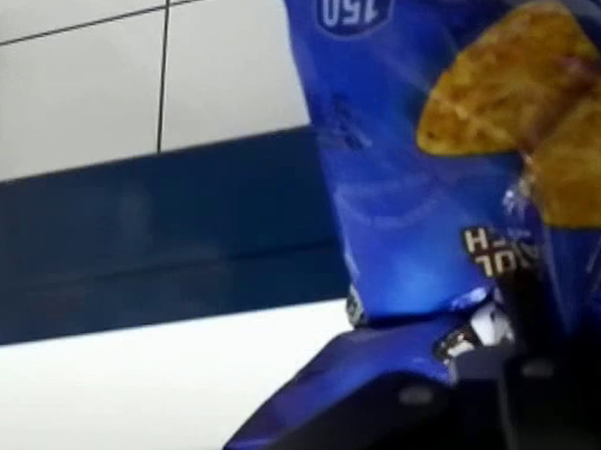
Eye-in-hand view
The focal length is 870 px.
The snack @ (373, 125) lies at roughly 5.8 inches from the camera.
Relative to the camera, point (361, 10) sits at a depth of 5.5 inches.
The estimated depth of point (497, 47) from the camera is 5.3 inches.
